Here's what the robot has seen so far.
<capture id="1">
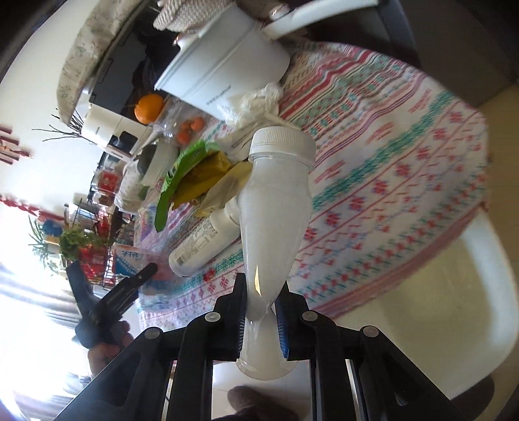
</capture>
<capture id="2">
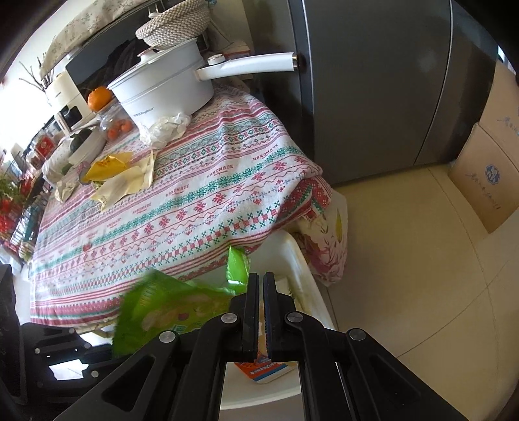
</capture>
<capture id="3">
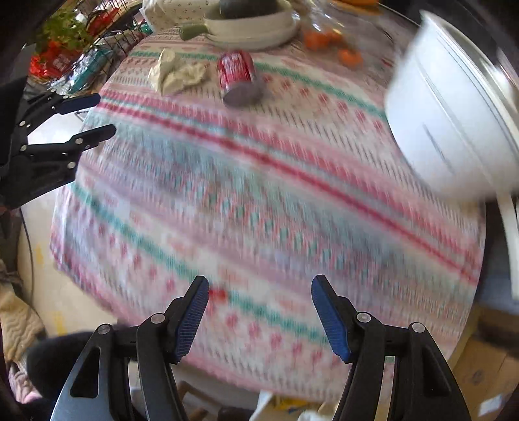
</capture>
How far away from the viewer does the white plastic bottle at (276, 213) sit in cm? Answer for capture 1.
about 9.6 cm
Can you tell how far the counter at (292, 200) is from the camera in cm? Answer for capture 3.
about 21.4 cm
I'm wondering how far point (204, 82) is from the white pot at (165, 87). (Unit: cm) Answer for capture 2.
about 9.4 cm
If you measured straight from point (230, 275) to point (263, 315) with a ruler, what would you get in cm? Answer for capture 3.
about 5.7 cm
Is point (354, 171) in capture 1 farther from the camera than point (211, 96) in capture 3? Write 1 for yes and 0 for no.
0
